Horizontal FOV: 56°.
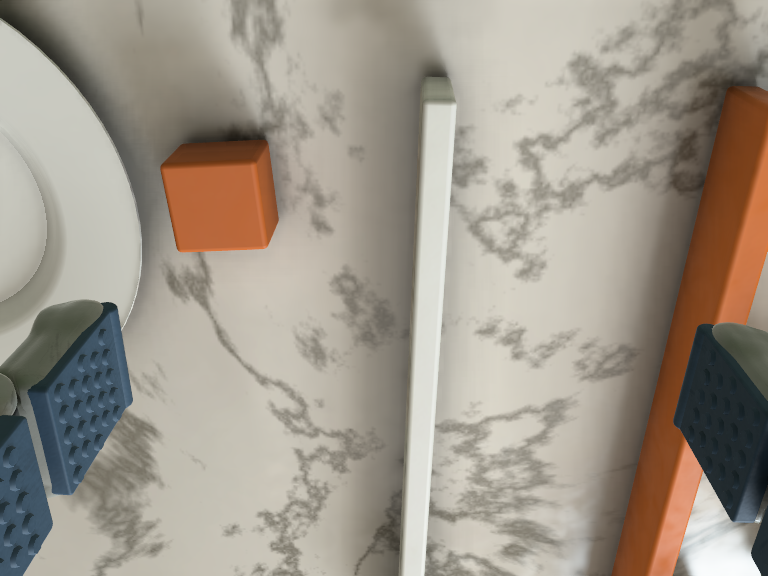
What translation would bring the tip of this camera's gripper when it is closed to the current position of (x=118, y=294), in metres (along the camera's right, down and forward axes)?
(-0.159, -0.010, 0.284)

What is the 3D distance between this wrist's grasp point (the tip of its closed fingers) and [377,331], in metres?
0.315

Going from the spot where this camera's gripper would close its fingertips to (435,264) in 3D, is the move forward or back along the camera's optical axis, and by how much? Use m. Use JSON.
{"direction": "forward", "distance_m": 0.232}

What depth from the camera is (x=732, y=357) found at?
0.122 meters

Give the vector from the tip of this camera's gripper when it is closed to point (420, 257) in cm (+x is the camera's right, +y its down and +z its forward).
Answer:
(1.5, -2.9, 23.1)

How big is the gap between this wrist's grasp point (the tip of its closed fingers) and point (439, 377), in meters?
0.334

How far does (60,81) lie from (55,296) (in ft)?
0.426

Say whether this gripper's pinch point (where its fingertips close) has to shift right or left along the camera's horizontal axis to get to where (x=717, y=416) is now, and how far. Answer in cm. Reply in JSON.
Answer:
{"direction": "right", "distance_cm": 5.3}

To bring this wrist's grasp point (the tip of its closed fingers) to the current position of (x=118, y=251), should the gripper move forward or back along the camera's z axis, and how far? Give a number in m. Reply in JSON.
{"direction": "forward", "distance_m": 0.272}

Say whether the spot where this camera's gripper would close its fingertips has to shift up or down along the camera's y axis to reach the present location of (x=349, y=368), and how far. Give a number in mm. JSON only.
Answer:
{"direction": "down", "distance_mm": 38}

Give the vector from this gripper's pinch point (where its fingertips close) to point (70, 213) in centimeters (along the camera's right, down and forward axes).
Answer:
(-17.8, -5.5, 26.5)

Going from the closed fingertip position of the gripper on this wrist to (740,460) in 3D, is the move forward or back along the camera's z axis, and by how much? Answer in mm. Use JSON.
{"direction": "back", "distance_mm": 25}

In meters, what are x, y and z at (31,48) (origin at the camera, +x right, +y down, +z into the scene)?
(-0.175, -0.119, 0.360)

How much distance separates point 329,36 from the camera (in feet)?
1.226

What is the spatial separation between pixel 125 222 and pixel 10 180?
73 millimetres

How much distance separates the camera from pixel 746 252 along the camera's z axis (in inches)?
14.30

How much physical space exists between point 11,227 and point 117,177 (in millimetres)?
85

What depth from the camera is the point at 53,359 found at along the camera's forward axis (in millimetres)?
116

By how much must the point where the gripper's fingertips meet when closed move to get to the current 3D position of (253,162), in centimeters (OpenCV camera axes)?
(-6.9, -7.7, 22.6)

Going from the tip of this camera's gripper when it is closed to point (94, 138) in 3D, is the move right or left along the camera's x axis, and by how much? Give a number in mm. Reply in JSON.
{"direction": "left", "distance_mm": 156}
